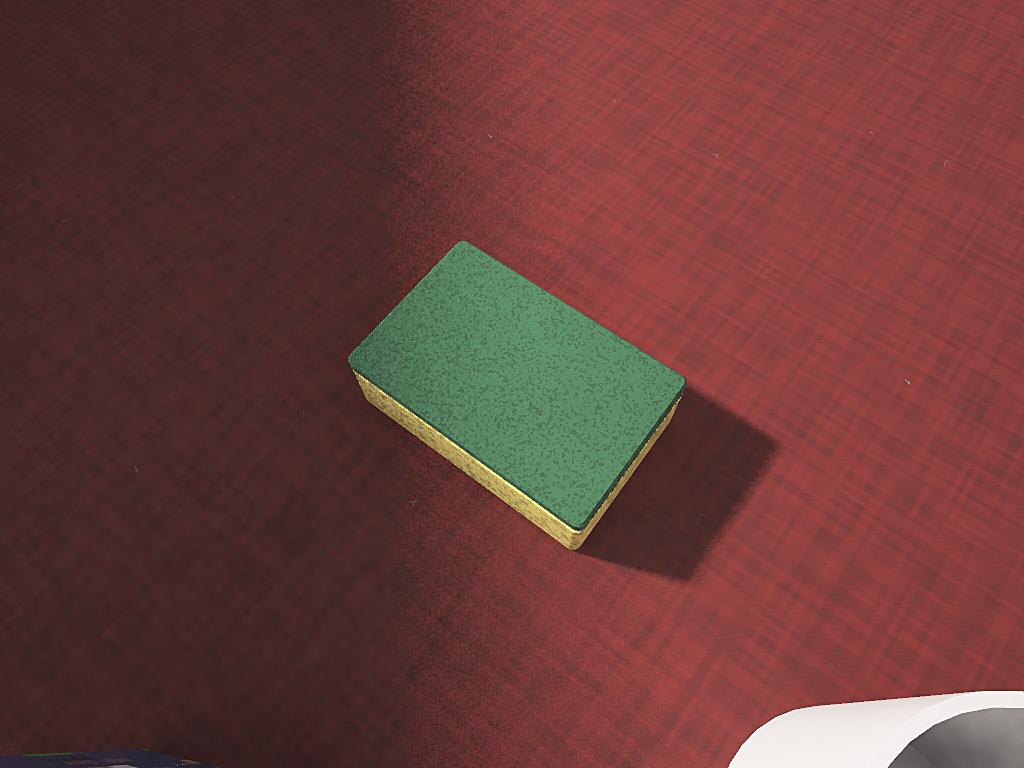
In camera coordinates, the spot at (x=657, y=392) has a depth of 23.6 cm.
In camera coordinates, the sponge at pixel (x=518, y=390) has a depth of 23.7 cm.
In camera coordinates, the spot at (x=306, y=98) has a depth of 34.2 cm.
In camera coordinates, the spot at (x=585, y=461) has a depth of 22.6 cm.
